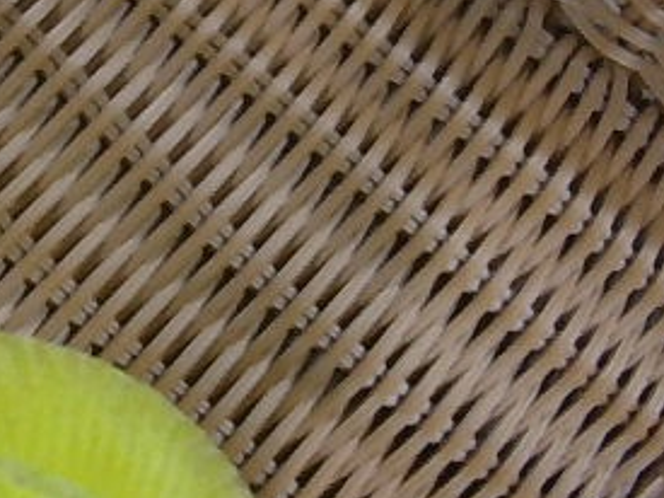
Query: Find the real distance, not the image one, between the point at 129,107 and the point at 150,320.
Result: approximately 3.8 centimeters
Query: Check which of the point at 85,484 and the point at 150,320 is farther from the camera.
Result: the point at 150,320
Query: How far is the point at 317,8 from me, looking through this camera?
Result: approximately 20.0 centimeters
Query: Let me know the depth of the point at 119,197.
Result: approximately 19.4 centimeters
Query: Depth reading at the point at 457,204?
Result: approximately 20.9 centimeters
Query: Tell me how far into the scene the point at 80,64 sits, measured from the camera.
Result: approximately 19.1 centimeters
